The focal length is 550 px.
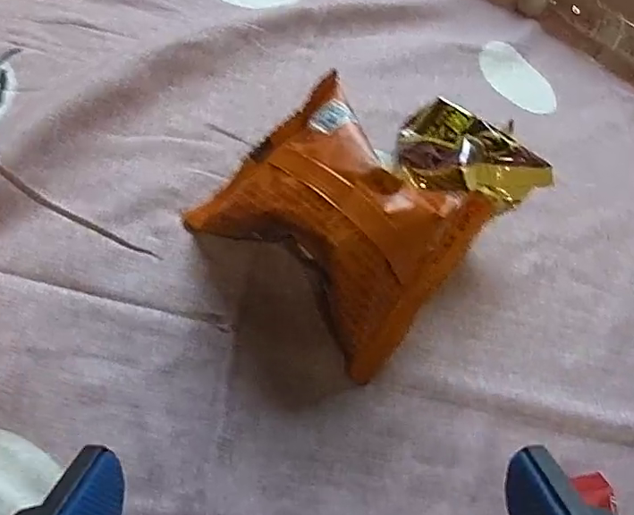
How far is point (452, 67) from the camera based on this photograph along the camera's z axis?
1.061ft

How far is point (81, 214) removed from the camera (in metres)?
0.183

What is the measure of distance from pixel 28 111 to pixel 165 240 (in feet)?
0.263

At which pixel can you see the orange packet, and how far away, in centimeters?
(349, 232), 16.4 centimeters

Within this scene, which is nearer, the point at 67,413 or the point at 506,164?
the point at 67,413

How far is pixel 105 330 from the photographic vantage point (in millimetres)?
164

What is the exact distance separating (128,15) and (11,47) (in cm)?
6.2

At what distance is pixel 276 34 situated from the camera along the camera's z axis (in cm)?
27.1

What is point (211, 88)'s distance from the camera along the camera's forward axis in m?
0.238

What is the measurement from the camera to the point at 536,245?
0.260 m

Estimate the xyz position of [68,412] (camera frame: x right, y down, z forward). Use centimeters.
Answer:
(-7.3, 4.4, 14.5)

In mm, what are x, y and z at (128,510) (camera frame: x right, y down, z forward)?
(-54, 70, 136)

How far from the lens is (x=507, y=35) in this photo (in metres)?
0.381

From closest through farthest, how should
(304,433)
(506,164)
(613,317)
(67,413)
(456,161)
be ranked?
(67,413) < (304,433) < (456,161) < (506,164) < (613,317)

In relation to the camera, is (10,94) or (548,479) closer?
(548,479)

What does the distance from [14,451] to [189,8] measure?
228mm

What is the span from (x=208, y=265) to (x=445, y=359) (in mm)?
96

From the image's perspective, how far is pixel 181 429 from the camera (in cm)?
15.5
